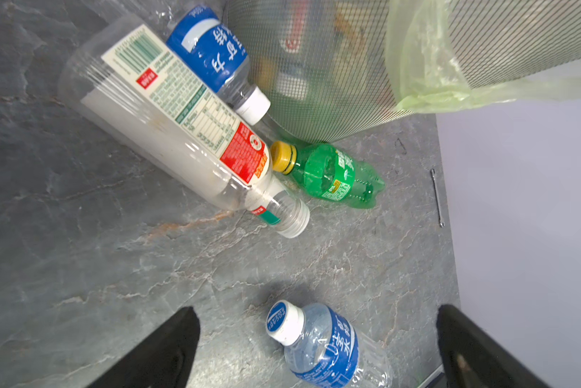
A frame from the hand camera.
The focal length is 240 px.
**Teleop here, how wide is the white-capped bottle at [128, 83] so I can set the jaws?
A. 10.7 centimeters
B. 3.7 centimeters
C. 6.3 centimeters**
C

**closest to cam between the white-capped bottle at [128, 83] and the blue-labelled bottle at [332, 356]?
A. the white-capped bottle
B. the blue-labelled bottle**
A

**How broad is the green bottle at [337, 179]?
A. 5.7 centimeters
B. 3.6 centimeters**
A

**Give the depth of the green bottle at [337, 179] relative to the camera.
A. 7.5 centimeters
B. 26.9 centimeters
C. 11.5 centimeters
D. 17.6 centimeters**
B

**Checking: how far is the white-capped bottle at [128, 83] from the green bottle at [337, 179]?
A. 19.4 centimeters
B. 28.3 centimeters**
A

